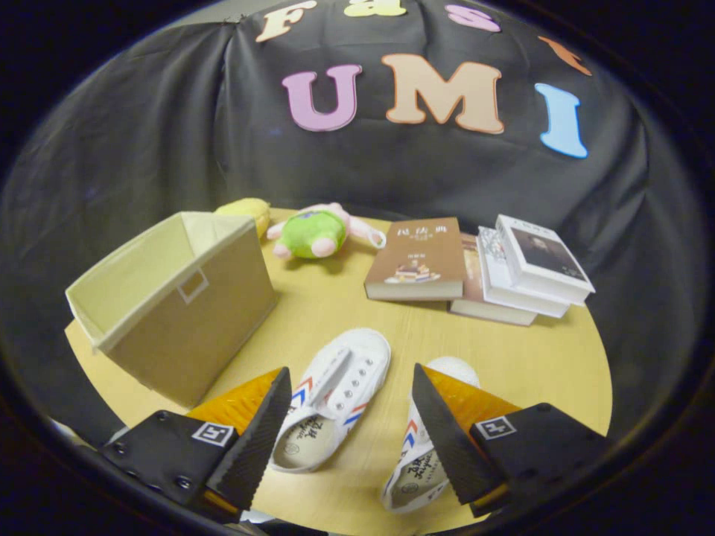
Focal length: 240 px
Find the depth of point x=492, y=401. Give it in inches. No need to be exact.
about 3 in
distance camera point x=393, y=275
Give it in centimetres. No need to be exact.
about 41 cm
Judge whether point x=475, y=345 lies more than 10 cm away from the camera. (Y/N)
Y
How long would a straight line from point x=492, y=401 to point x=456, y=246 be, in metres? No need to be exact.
about 0.40 m
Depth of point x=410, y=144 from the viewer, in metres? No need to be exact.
about 0.64 m
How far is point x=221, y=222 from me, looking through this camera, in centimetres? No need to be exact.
about 33 cm
